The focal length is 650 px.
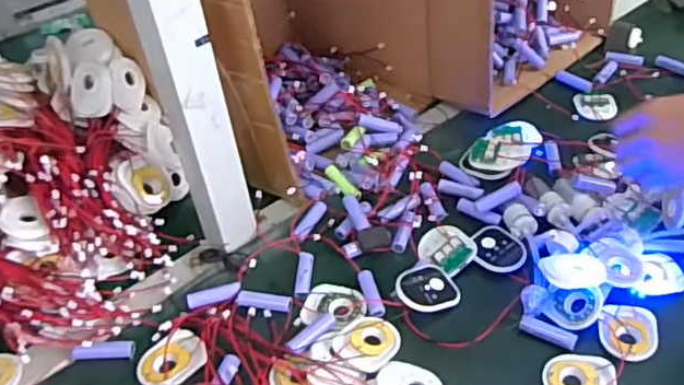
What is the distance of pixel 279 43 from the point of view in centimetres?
93.1

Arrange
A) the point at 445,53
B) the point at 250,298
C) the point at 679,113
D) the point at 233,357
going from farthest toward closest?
the point at 445,53 > the point at 250,298 > the point at 233,357 > the point at 679,113

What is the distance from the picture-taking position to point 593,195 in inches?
26.25

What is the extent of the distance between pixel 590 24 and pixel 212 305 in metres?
0.650

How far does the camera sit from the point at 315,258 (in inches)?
25.53

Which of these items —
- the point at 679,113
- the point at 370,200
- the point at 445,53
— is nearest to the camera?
the point at 679,113

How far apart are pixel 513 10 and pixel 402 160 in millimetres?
295

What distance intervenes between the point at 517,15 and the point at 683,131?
39.8 centimetres

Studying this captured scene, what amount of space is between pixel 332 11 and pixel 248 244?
0.386m

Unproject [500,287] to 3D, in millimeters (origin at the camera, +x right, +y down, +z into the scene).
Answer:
(151, 89, 597)

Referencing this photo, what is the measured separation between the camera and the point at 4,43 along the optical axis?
1144mm

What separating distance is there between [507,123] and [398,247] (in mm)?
239

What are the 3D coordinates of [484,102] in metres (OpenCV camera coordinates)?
(0.173, -0.108, 0.775)

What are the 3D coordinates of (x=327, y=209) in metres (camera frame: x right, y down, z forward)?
(-0.014, 0.019, 0.692)

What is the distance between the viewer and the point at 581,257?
575 millimetres

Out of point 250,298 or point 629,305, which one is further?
point 250,298

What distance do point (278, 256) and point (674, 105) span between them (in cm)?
38.6

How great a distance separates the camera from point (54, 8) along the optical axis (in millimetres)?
1162

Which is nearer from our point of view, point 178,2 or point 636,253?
point 178,2

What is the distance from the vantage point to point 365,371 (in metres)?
0.536

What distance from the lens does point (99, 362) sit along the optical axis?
23.15 inches

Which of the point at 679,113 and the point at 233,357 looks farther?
the point at 233,357

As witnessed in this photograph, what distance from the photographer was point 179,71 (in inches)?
21.05
